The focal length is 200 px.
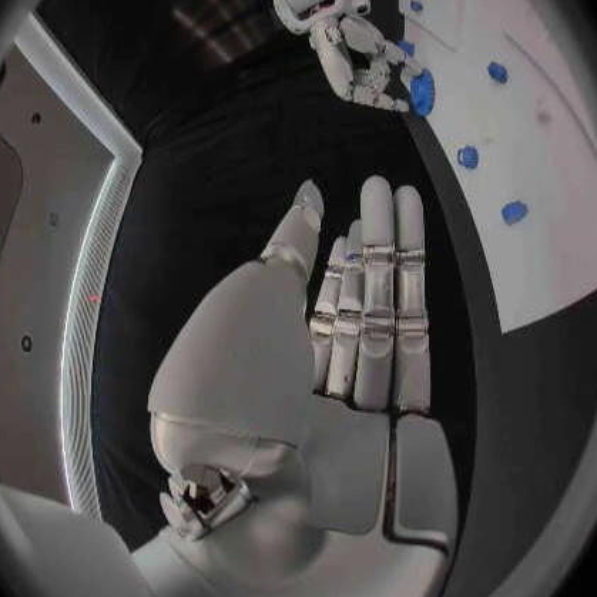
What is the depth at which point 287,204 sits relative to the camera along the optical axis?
2.410ft

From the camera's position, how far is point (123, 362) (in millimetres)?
731

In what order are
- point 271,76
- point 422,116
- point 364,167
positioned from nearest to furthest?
point 422,116 → point 364,167 → point 271,76

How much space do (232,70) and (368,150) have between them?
1.04 metres

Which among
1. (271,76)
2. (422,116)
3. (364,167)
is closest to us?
(422,116)

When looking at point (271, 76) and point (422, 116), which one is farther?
point (271, 76)

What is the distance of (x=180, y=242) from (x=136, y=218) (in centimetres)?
54.3

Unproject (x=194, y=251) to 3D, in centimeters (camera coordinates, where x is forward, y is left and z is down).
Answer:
(78.8, 46.4, -16.5)

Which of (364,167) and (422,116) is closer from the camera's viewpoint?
(422,116)

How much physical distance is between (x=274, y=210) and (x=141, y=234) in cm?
84.9

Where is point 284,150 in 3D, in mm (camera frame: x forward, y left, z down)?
(811, 61, -555)

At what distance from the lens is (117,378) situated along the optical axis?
0.71m

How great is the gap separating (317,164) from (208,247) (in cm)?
54.8

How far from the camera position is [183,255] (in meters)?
0.80

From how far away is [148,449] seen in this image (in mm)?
618

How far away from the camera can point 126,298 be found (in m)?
0.82

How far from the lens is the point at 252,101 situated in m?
0.97

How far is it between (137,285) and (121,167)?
0.89 meters

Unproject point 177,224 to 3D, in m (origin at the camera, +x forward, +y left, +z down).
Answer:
(0.854, 0.619, -0.299)

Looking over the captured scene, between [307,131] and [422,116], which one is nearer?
[422,116]

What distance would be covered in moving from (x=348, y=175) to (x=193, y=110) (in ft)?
4.19

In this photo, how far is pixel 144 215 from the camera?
942 mm

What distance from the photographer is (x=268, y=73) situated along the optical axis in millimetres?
966
